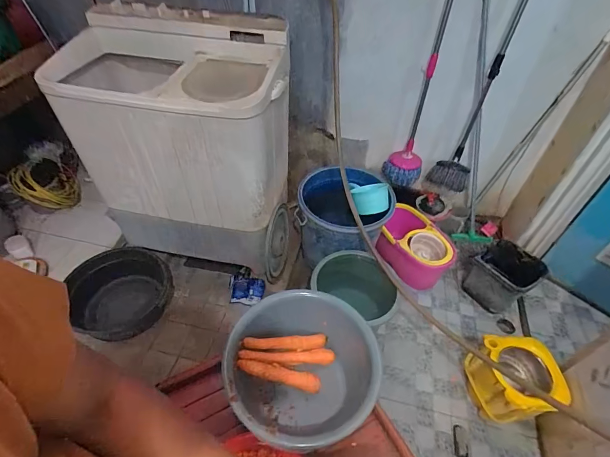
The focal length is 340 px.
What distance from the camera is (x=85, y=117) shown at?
102.8 cm

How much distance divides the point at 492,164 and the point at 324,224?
39.53 inches

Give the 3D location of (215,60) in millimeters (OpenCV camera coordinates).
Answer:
(-299, -561, 1148)

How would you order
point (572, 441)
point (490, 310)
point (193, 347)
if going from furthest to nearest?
point (490, 310), point (193, 347), point (572, 441)

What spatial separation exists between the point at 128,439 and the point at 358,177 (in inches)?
58.34

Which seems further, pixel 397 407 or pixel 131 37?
pixel 397 407

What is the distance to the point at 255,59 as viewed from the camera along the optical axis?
112.9cm

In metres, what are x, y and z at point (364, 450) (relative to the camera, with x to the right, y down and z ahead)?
(0.122, 0.457, 0.706)

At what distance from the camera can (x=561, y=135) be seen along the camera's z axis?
1.570m

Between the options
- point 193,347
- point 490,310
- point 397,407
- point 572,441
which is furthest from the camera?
point 490,310

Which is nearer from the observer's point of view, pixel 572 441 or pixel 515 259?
pixel 572 441

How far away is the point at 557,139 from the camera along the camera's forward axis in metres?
1.590

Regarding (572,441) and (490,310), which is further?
(490,310)

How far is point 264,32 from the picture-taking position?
109.1cm

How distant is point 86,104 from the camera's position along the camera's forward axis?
986 millimetres

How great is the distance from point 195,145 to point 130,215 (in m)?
0.533

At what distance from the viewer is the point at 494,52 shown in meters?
1.469

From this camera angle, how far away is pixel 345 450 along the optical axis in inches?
27.68

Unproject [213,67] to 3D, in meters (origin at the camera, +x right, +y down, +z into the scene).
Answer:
(-0.311, -0.548, 1.170)

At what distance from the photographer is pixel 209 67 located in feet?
3.782

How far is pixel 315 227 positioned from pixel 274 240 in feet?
0.616

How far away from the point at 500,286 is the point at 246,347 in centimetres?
130.2

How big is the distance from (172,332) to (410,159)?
1376 mm
